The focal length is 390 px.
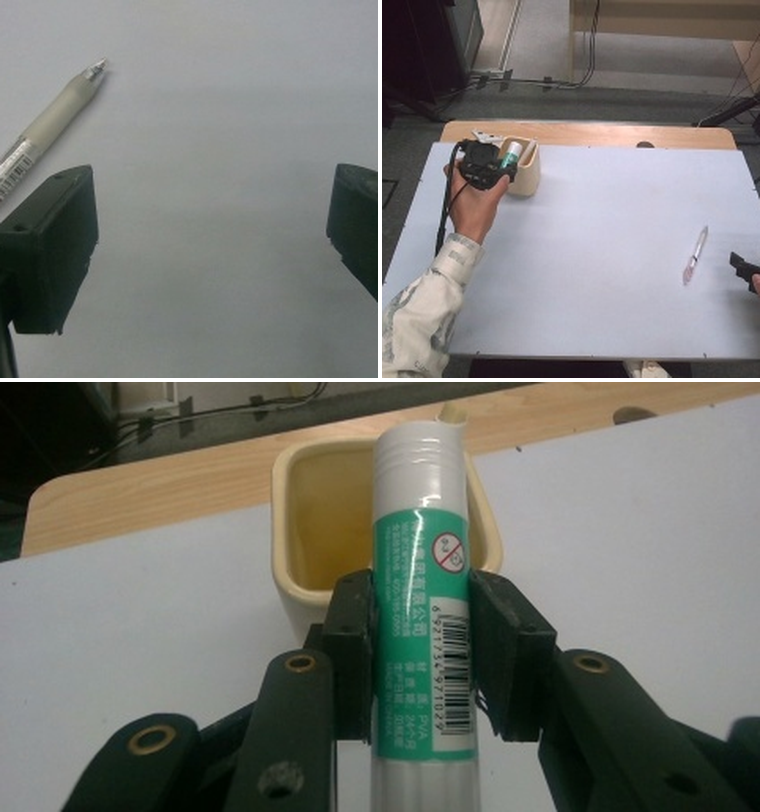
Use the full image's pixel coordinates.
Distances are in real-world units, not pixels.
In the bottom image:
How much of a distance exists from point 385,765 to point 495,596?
0.045m

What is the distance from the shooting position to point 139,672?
22.8 cm

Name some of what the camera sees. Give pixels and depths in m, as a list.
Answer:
- cream square cup (293, 585): 0.130 m
- green label (421, 616): 0.092 m

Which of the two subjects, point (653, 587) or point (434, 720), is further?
point (653, 587)

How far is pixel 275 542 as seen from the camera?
5.48 inches

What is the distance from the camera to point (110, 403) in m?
1.291

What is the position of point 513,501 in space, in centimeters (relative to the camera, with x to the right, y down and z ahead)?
(10.2, -7.4, 29.7)

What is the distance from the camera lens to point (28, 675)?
0.742 feet

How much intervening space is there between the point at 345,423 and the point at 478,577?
1.065 feet

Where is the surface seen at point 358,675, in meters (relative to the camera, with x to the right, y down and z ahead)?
(-0.004, 0.015, 0.077)

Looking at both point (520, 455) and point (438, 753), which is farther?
point (520, 455)

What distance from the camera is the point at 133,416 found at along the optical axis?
1379mm

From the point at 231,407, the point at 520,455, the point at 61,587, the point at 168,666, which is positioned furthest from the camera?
the point at 231,407

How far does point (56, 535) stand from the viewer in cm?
30.2

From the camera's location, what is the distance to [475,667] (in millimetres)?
94

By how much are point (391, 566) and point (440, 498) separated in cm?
2.2

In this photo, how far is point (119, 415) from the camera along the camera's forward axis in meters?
1.380

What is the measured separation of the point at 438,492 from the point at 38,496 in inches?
14.87
